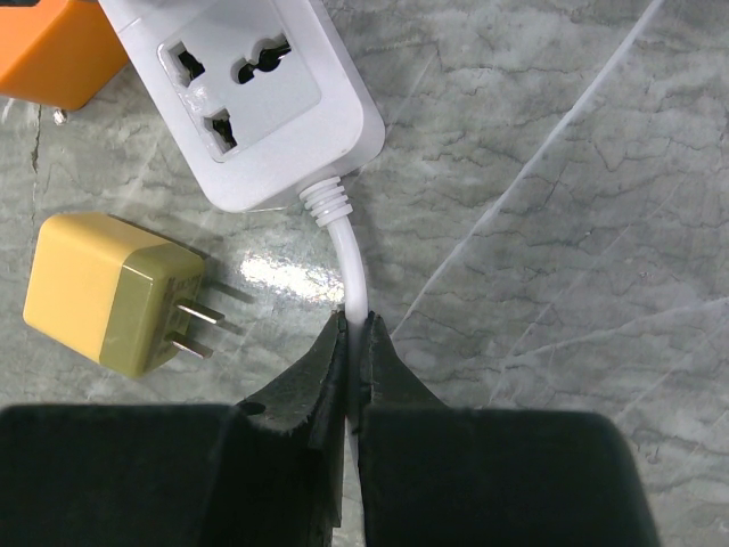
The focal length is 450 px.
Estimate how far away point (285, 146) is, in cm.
11.3
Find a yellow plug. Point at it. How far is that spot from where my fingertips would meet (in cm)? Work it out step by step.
Where the fingertips would meet: at (356, 326), depth ≈ 14.9 cm
Yellow plug: at (112, 287), depth ≈ 13.4 cm
Ahead = object depth - fingertip depth = 13.4 - 14.9 = -1.5 cm
Right of the fingertips ≈ -7.3 cm
Down from the fingertips ≈ -1.3 cm
Straight-line distance = √(ahead² + right² + down²) = √((-1.5)² + (-7.3)² + (-1.3)²) = 7.6 cm
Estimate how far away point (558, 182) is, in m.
0.13
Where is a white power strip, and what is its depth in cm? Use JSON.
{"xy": [256, 88], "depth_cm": 11.2}
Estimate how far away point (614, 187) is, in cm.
13.1
